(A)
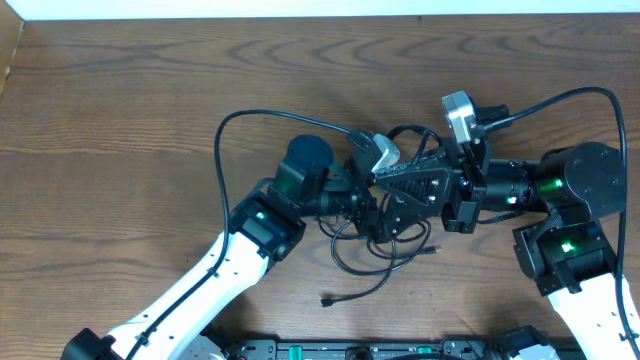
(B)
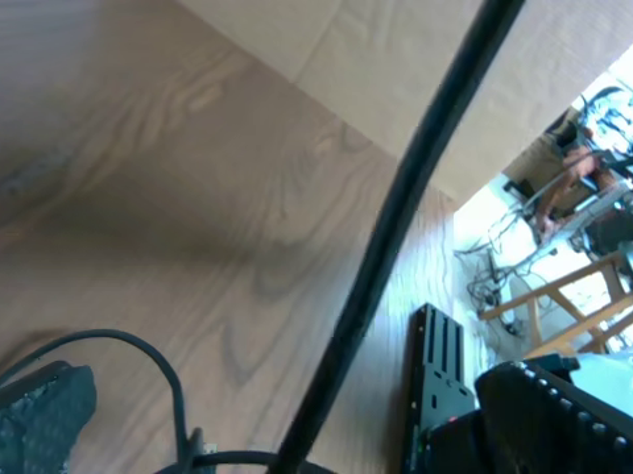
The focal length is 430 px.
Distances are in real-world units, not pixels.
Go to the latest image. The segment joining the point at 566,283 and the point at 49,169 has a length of 88.5 inches.
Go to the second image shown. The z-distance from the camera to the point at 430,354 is 19.6 inches.
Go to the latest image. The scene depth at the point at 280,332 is 16.7 inches.
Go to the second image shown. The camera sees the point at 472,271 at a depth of 106.0 inches.
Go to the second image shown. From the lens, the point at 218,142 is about 22.2 inches away.
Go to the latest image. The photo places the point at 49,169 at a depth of 15.4 inches.
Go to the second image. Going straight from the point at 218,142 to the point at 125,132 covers 4.8 inches.
